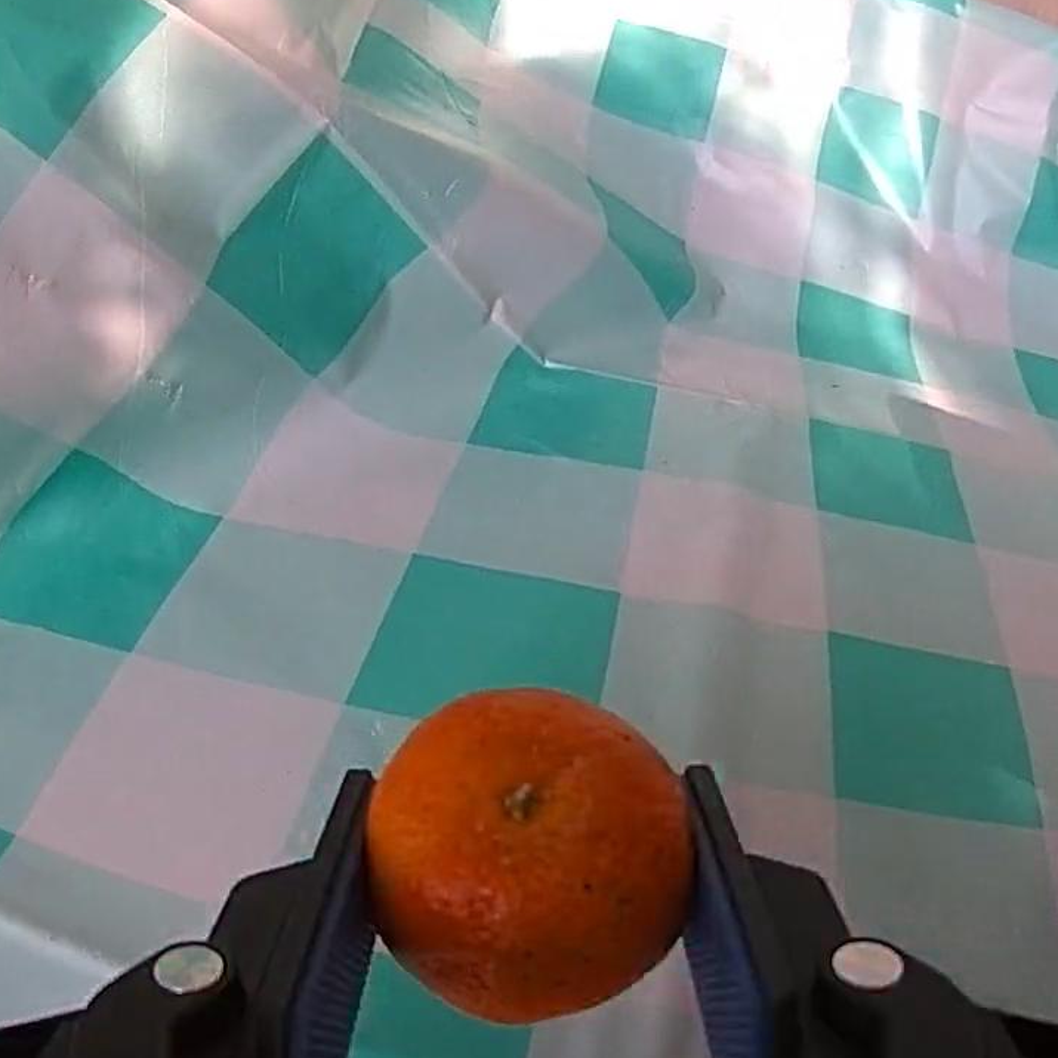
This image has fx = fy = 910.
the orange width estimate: 0.036 m
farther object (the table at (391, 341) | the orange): the table
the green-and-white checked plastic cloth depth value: 0.239 m
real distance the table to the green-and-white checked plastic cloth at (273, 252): 0.057 m
